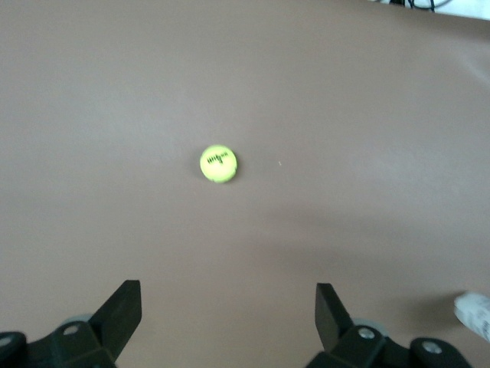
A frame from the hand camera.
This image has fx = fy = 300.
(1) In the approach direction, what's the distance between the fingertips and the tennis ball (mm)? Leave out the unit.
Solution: 387
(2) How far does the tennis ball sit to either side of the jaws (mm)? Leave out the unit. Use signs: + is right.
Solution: -43
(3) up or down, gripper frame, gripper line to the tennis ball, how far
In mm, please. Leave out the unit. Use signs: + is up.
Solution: +77
